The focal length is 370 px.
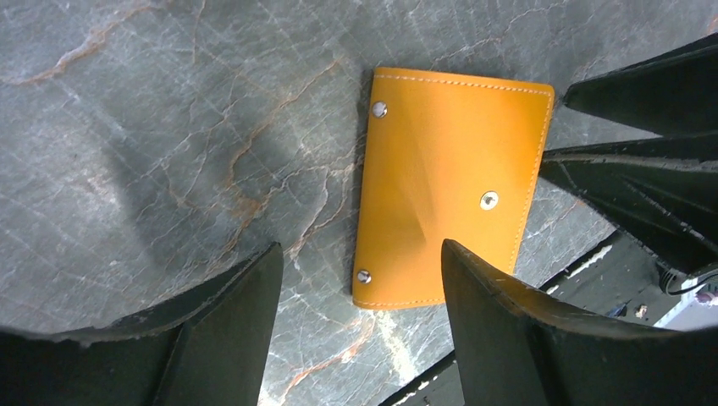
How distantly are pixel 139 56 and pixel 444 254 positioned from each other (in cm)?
12.6

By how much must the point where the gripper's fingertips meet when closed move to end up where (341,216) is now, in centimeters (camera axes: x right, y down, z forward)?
(-0.8, -1.3, 1.2)

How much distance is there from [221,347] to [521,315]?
6.8 cm

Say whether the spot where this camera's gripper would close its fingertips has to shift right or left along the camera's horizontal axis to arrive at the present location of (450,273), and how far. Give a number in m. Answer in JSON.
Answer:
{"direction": "right", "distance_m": 0.033}

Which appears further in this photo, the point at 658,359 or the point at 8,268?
the point at 8,268

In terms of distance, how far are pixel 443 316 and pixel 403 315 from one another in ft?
0.091

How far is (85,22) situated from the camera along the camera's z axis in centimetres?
10.8

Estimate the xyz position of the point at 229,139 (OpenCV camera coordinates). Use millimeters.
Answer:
(-49, -23, 133)

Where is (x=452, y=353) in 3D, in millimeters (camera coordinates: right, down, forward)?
(53, 90, 219)

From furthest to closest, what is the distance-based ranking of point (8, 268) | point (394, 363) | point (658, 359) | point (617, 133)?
point (617, 133) > point (394, 363) > point (8, 268) > point (658, 359)

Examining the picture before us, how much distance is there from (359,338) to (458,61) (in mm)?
141

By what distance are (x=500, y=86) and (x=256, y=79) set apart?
0.095m

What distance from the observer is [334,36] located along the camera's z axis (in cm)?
14.0

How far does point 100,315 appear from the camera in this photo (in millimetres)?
130

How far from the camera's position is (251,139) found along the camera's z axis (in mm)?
137

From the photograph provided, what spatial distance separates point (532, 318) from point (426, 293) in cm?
10.1

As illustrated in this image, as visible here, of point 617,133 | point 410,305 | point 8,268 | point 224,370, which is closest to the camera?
point 224,370

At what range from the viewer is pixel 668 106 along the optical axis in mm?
171

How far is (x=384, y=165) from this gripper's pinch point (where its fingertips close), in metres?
0.036

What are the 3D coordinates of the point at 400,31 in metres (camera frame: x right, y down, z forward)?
(0.015, -0.071, 0.151)

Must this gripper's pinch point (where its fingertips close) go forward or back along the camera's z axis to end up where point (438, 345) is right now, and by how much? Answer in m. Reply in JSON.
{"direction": "forward", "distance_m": 0.061}

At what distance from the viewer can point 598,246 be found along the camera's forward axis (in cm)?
25.8

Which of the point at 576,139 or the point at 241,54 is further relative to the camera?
the point at 576,139

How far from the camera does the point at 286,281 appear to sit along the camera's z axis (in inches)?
6.22

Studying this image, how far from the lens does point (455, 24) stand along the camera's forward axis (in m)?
0.161

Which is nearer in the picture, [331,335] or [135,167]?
[135,167]

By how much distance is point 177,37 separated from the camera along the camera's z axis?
0.388 ft
